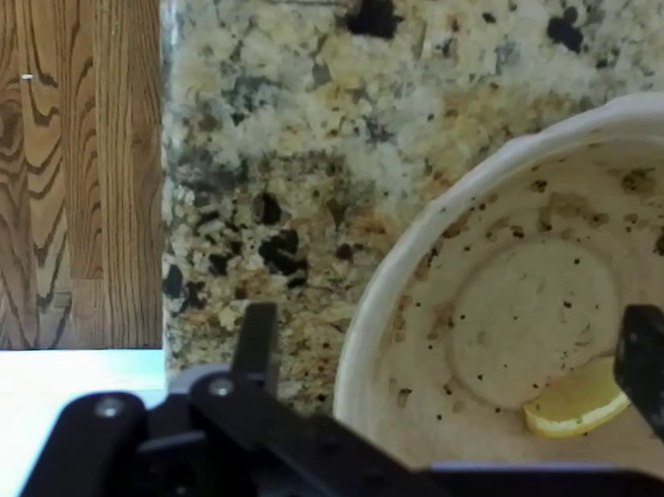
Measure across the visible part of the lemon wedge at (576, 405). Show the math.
Actual span: about 2.7 cm
Edge pixels: (562, 377), (590, 431)
Apparent span = sqrt((590 - 562)^2 + (431 - 377)^2) = 61 px
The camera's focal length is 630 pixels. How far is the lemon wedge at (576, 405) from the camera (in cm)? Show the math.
Distance = focal length * actual span / apparent span = 630 * 2.7 / 61 = 27.9 cm
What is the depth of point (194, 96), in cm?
22.8
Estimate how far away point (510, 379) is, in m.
0.291
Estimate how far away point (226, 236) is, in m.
0.246
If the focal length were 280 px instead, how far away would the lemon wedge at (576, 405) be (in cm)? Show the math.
Distance = focal length * actual span / apparent span = 280 * 2.7 / 61 = 12.4 cm
